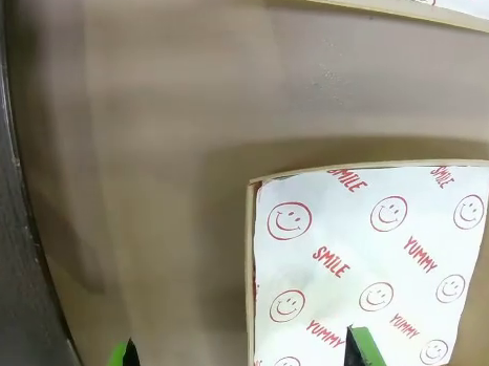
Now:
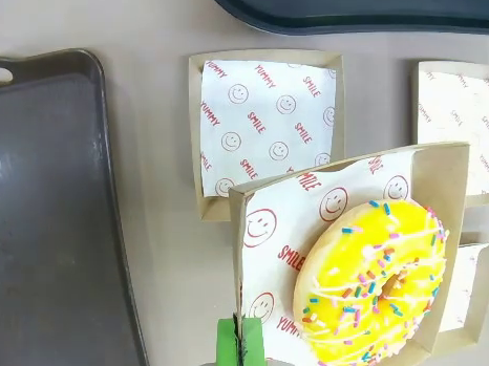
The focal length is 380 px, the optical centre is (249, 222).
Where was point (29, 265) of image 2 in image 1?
out of view
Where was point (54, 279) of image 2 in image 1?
out of view
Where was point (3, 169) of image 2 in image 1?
out of view
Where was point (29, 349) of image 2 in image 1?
out of view
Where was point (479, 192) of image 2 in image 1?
out of view
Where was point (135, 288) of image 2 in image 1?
[62, 224]
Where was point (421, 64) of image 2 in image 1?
out of view
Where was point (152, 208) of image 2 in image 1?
[107, 5]
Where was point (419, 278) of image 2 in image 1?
out of view
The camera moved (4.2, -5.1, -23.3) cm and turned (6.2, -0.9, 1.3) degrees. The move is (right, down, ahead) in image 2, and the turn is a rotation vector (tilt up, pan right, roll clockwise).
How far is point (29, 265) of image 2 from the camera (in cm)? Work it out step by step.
In image 1: out of view, so can't triangulate
Estimated depth ≈ 36.1 cm
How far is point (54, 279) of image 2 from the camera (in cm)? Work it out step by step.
In image 1: out of view, so can't triangulate
Estimated depth ≈ 36.8 cm
